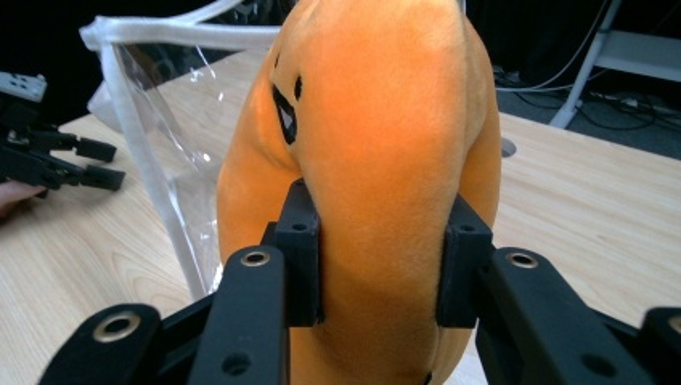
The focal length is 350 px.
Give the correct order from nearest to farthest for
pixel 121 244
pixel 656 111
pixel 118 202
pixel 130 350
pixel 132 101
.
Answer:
1. pixel 130 350
2. pixel 132 101
3. pixel 121 244
4. pixel 118 202
5. pixel 656 111

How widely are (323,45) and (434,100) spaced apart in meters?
0.03

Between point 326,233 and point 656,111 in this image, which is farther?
point 656,111

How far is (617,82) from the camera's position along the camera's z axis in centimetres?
175.3

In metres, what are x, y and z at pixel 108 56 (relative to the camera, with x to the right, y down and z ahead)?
(-0.117, -0.069, 0.175)

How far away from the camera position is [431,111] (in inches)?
2.73

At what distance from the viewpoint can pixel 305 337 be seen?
3.66 inches

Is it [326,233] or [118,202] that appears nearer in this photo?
[326,233]

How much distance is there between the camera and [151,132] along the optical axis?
0.21 meters

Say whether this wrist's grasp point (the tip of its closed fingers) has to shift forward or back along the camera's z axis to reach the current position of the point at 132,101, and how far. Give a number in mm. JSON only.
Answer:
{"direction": "forward", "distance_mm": 76}

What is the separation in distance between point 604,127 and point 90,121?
1.92m

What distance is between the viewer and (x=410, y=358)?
3.38 inches

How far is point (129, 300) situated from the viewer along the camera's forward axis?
0.29 meters

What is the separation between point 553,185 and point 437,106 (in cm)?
37.0

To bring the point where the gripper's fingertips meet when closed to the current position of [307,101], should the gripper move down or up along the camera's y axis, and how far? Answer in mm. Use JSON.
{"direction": "up", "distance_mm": 27}

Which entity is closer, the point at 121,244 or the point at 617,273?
the point at 617,273

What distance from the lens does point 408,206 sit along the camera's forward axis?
0.07m

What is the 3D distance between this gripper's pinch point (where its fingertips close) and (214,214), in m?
0.29

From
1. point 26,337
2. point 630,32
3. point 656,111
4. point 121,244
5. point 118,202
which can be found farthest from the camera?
point 656,111

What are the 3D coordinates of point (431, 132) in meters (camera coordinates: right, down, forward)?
(0.018, -0.012, 0.070)

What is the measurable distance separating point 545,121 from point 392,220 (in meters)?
1.87

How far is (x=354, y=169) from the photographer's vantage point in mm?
74

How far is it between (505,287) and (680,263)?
1.135 ft

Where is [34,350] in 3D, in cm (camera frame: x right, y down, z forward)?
(-23.3, 12.1, 26.6)

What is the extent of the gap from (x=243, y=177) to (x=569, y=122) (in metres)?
1.86

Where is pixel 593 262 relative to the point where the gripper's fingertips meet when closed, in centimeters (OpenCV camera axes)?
(21.1, 5.4, 18.7)

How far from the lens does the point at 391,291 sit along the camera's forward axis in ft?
0.26
